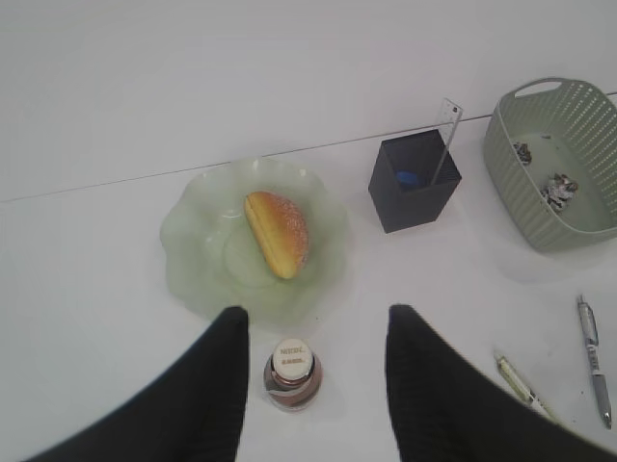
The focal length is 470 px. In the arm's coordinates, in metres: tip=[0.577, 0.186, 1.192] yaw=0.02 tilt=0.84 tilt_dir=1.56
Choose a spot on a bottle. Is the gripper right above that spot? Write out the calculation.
Bottle: at (292, 371)
Spot straight below the gripper: (296, 428)
Gap right in the picture ≈ -0.005 m
Gap up in the picture ≈ 0.033 m
Picture right, in the arm's axes = (cos(yaw), sin(yaw)) = (cos(0.02), sin(0.02)) = (1.000, 0.020)
Picture up, in the arm's axes = (-sin(yaw), cos(yaw)) = (-0.020, 1.000)
Move = gap right × picture right + gap up × picture up = -0.005 × (1.000, 0.020) + 0.033 × (-0.020, 1.000) = (-0.006, 0.033) m
Target = tip + move = (0.577, 0.186) + (-0.006, 0.033) = (0.571, 0.219) m
Distance to move = √((-0.006)² + 0.033²) = 0.034 m
Lined up (within 0.02 m)? 0.034 ≥ 0.02, so no
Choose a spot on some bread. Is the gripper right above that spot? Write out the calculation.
Bread: at (277, 221)
Spot straight below the gripper: (296, 428)
Gap right in the picture ≈ -0.028 m
Gap up in the picture ≈ 0.212 m
Picture right, in the arm's axes = (cos(yaw), sin(yaw)) = (cos(0.02), sin(0.02)) = (1.000, 0.020)
Picture up, in the arm's axes = (-sin(yaw), cos(yaw)) = (-0.020, 1.000)
Move = gap right × picture right + gap up × picture up = -0.028 × (1.000, 0.020) + 0.212 × (-0.020, 1.000) = (-0.032, 0.211) m
Target = tip + move = (0.577, 0.186) + (-0.032, 0.211) = (0.545, 0.397) m
Distance to move = √((-0.032)² + 0.211²) = 0.213 m
Lined up (within 0.02 m)? 0.213 ≥ 0.02, so no
